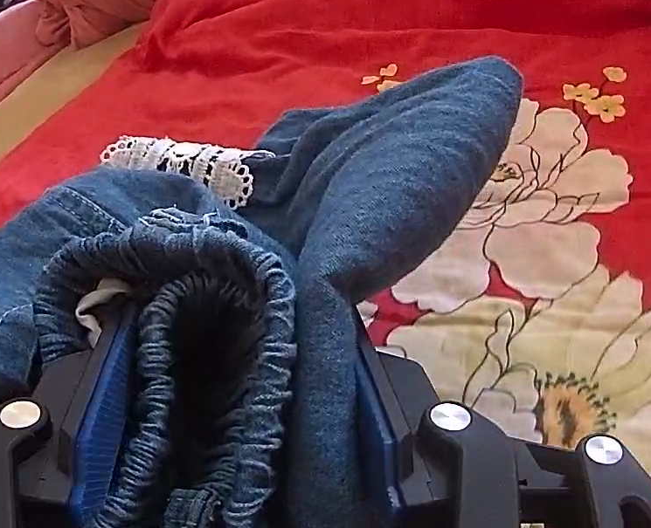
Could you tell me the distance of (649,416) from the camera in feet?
0.545

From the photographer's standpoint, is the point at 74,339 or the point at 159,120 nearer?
the point at 74,339

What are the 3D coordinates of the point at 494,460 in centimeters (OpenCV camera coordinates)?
(2.6, 3.0, 7.5)

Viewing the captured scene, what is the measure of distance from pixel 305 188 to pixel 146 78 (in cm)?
43.9

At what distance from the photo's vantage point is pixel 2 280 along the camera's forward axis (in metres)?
0.136

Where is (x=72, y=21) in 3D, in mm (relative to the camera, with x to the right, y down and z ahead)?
(-407, -392, 740)

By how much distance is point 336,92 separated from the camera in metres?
0.396

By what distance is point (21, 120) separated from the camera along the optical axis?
61.6 centimetres

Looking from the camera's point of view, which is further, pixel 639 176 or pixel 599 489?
pixel 639 176

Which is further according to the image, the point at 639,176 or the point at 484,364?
the point at 639,176

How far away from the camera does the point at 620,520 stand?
63 mm

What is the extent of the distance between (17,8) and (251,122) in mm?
807

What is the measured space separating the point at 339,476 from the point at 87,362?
1.98 inches

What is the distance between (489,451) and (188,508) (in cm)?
5.7

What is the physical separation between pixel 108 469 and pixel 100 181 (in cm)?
10.6

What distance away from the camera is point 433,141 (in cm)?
12.2

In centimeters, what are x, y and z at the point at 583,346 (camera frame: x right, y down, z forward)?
(10.4, 3.6, 19.6)

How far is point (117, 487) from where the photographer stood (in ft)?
0.305

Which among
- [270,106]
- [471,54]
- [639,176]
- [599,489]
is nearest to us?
[599,489]

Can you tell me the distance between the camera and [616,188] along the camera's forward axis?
245 mm

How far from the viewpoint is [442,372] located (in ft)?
0.688

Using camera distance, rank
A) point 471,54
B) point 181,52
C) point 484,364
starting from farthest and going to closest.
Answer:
point 181,52, point 471,54, point 484,364

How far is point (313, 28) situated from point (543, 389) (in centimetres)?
38.0
